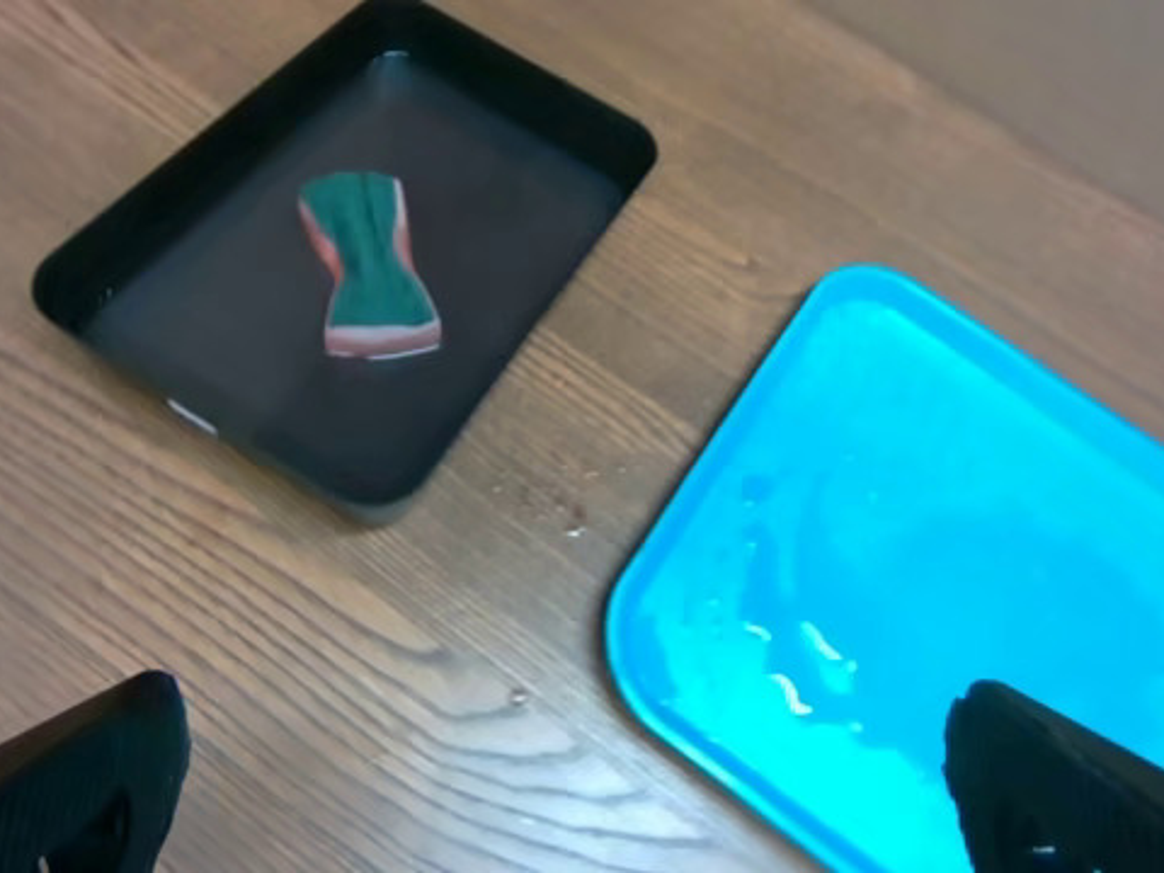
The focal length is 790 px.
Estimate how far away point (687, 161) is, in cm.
48.8
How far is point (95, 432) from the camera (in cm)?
33.7
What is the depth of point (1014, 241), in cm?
51.8
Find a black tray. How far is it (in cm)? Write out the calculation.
Location: (187, 282)
Edges: (212, 127), (517, 348)
Span in pixels = sqrt((517 - 212)**2 + (348 - 127)**2) = 377 px
True span ~ 18.1 cm
Distance from the camera = focal length * true span / span in pixels = 790 * 18.1 / 377 = 37.9 cm
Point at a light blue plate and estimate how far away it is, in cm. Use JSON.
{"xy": [932, 534], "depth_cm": 40.1}
